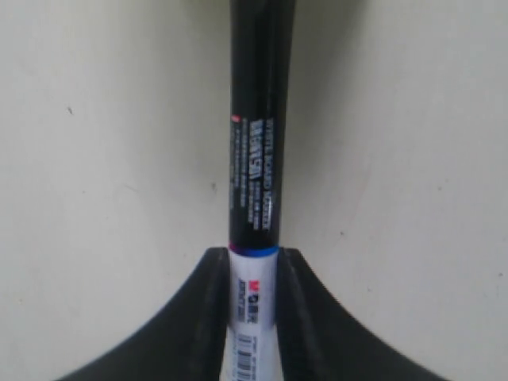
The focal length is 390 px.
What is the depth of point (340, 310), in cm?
8.2
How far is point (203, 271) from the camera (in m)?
0.098
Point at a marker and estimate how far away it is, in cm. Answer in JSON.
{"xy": [262, 23], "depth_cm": 8.3}
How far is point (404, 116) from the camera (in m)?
0.114
